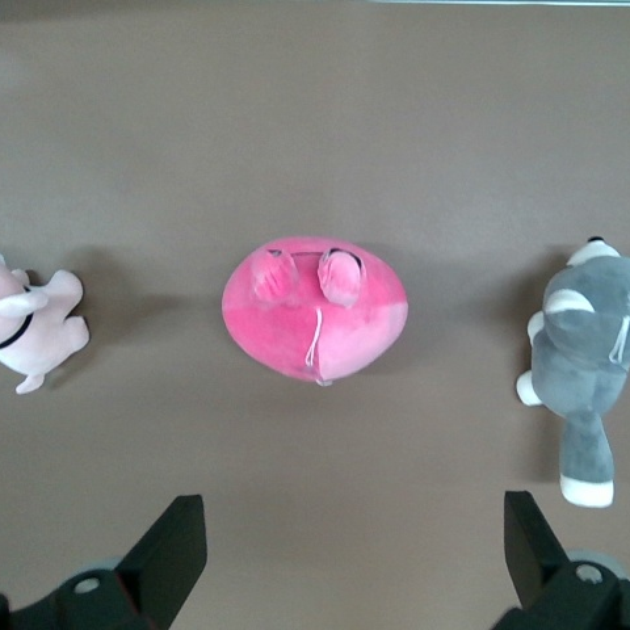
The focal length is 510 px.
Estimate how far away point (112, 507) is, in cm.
64.2
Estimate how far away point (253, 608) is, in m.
0.653
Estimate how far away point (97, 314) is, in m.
0.615
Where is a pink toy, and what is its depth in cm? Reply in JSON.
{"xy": [314, 307], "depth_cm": 45.7}
